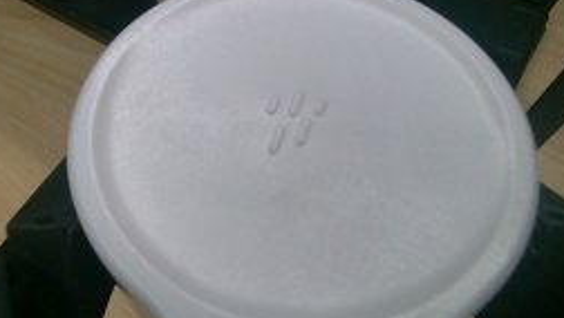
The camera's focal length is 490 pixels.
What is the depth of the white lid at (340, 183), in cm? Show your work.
Physical size ≈ 6.2 cm
Edges: (72, 183), (536, 183)
Size in the image = 536 - 72 = 464 px
Depth = focal length * physical size / size in the image = 490 * 6.2 / 464 = 6.5 cm
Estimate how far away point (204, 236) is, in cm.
6.1
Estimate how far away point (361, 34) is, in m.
0.077
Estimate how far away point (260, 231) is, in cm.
6.1
